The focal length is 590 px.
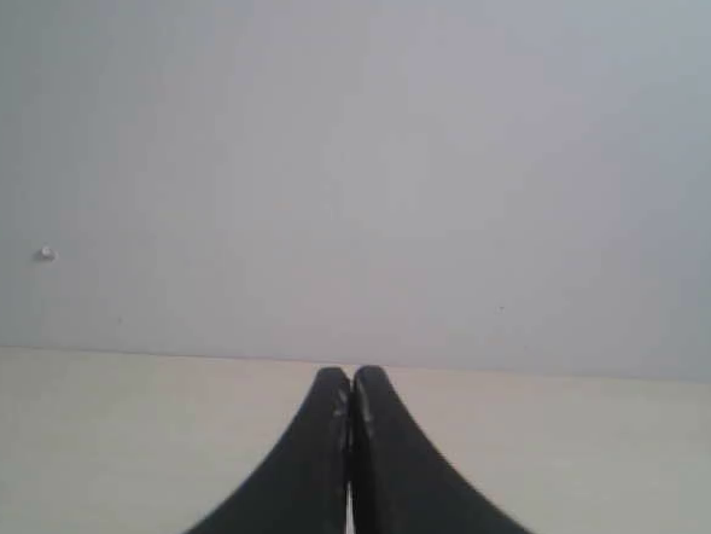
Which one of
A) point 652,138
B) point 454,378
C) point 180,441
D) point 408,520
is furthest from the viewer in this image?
point 454,378

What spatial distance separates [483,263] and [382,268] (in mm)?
114

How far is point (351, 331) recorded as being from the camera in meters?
0.71

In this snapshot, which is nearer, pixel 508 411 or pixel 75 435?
pixel 75 435

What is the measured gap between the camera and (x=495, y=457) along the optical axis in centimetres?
54.6

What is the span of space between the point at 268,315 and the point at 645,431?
0.41 m

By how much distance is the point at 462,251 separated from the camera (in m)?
0.67

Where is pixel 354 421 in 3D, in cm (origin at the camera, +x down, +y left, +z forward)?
(2.5, 0.0, 9.9)

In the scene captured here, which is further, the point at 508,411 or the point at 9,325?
the point at 9,325

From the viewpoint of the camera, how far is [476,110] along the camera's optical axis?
623 mm

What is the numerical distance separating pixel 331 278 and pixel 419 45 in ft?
0.89

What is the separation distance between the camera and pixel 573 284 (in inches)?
26.35

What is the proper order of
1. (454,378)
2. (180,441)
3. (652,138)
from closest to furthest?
(180,441) < (652,138) < (454,378)

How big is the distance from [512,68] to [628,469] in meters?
0.40

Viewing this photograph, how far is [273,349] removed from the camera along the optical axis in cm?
72.0

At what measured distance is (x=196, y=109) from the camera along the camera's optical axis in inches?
25.47

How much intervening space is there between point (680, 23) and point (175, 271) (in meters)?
0.59

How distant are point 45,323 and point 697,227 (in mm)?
755

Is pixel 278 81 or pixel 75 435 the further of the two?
pixel 278 81

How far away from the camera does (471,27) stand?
0.60m

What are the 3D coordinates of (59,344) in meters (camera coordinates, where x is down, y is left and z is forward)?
(0.096, 0.365, 0.740)

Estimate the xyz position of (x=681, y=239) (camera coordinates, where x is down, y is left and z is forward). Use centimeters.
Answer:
(-2.9, -34.8, 64.5)

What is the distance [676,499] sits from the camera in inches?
19.70
